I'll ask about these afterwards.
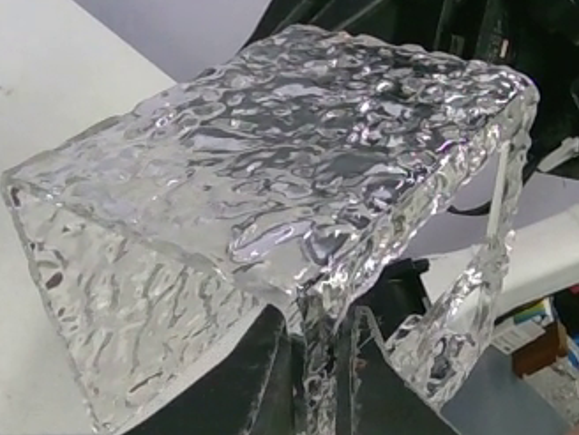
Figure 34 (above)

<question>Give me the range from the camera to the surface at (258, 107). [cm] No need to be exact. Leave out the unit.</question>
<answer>17</answer>
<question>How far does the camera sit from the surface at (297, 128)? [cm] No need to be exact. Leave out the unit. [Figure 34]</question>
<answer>16</answer>
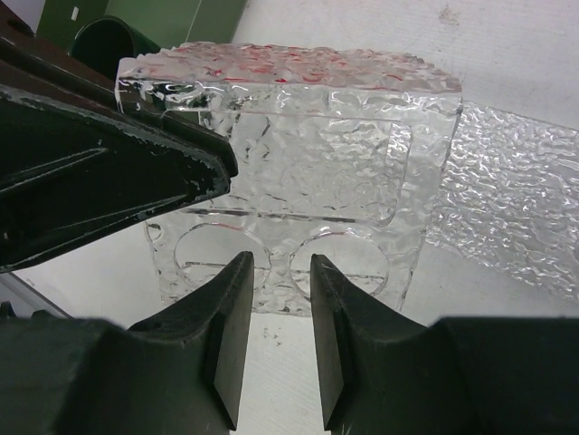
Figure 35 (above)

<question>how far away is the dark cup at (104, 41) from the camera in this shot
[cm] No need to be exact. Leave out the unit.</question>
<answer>35</answer>
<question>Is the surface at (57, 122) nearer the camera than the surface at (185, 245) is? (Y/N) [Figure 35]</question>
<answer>Y</answer>
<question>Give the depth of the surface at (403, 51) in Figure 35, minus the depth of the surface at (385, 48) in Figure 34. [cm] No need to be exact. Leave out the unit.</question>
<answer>11</answer>
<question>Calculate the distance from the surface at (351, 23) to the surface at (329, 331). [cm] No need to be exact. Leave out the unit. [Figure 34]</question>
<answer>12</answer>
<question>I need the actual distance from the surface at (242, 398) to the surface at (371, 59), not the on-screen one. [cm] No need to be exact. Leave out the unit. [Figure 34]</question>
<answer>12</answer>
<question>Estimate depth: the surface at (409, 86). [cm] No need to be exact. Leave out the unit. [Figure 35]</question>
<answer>10</answer>
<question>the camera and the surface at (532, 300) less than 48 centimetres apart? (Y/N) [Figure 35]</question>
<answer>Y</answer>
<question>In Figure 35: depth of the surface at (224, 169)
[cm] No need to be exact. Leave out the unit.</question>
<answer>11</answer>
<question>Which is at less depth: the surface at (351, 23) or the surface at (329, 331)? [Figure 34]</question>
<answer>surface at (329, 331)</answer>
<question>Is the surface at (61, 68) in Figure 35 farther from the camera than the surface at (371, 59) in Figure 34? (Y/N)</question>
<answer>N</answer>
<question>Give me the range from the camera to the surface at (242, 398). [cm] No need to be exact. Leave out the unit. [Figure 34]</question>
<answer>9</answer>
